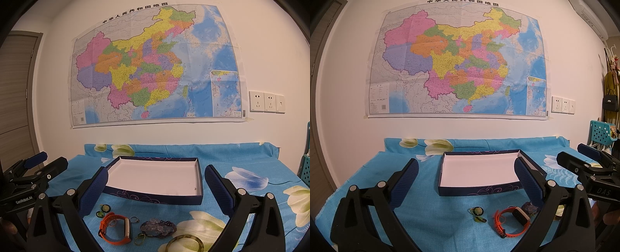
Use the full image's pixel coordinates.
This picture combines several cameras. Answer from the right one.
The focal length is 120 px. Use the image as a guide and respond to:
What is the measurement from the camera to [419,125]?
0.485m

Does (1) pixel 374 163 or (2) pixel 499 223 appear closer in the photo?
(2) pixel 499 223

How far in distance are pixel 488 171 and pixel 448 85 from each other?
350mm

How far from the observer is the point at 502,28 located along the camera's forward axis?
415 mm

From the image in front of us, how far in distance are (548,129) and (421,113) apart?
0.640m

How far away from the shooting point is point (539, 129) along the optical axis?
534 millimetres

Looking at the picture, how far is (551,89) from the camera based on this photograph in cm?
49.7

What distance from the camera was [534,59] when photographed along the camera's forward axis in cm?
46.0

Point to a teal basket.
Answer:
[602,133]

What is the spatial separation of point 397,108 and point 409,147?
0.588 feet

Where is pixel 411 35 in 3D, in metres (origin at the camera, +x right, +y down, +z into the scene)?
(-0.253, -0.411, 0.393)

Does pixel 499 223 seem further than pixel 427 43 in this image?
No

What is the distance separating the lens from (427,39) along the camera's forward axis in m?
0.407

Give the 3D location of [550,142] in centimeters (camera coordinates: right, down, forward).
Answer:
(46.3, 9.3, 52.9)

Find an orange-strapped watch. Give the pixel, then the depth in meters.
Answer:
[511,219], 0.167 meters

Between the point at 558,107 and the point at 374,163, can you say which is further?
the point at 558,107

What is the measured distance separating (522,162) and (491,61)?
47.1cm

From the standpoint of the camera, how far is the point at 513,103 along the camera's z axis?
0.497m

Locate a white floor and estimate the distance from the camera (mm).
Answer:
(481, 171), 352 mm

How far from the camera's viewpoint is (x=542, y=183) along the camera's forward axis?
0.063m
